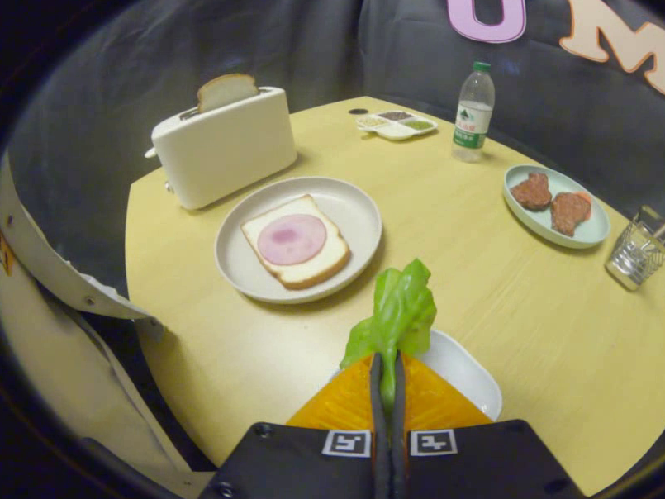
Tell me how far into the scene the leafy greens @ (x=397, y=310) sits, measured from the camera. Answer in mm. A rough figure will do. Leave out the unit.
Answer: 143
Which is the more distant of the small divided dish @ (x=395, y=123) and the surface at (x=306, y=328)?
Answer: small divided dish @ (x=395, y=123)
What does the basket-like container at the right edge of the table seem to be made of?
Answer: It seems to be made of shiny metal.
Is the white toaster @ (x=225, y=146) at less than 300 mm from the camera?
Answer: No
How long would a straight line from the round wooden table @ (x=533, y=317) to the leafy greens @ (x=397, y=310) be? Answer in mm. A rough figure will do. Leave out the unit.
Answer: 205
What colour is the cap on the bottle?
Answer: green
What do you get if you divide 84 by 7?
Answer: Dividing 84 by 7 gives 12.
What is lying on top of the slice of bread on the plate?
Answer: a round pink slice of meat
